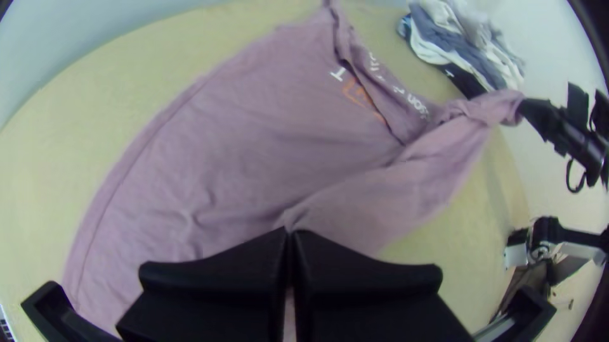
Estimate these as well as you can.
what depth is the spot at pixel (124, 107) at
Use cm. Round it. 19 centimeters.
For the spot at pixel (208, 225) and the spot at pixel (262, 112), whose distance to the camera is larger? The spot at pixel (262, 112).
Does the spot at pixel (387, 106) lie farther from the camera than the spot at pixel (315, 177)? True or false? True.
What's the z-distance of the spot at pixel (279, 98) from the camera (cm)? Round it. 23 centimeters.
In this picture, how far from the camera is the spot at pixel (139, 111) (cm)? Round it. 19 centimeters.
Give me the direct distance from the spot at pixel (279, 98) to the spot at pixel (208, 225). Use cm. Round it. 15 centimeters.
